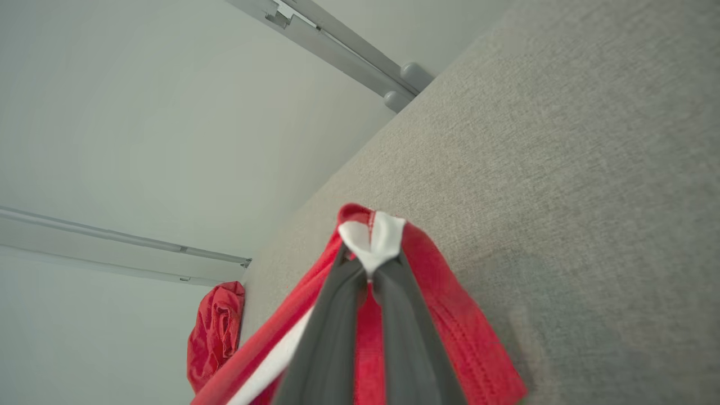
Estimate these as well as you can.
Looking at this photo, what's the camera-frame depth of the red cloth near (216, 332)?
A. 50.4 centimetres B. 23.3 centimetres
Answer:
A
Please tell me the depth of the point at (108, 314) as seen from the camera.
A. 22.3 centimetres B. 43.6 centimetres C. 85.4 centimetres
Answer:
C
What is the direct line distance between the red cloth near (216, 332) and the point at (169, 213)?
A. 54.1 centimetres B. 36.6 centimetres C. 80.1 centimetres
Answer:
A
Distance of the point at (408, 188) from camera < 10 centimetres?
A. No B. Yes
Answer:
A
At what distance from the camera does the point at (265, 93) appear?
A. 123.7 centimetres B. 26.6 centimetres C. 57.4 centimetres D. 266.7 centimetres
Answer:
C
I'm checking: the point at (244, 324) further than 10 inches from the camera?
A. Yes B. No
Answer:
A
